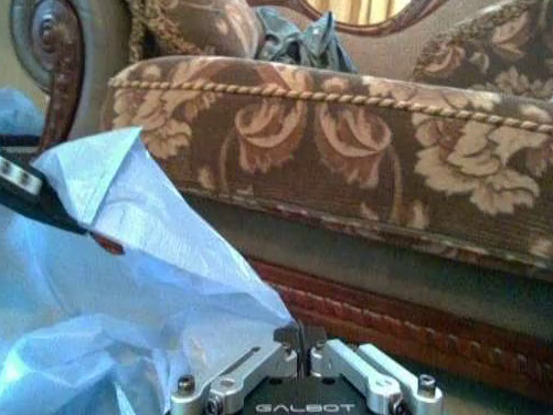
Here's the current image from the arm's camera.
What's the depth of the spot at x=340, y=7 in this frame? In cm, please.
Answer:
216.5 cm.
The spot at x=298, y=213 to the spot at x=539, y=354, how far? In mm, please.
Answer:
482 mm.
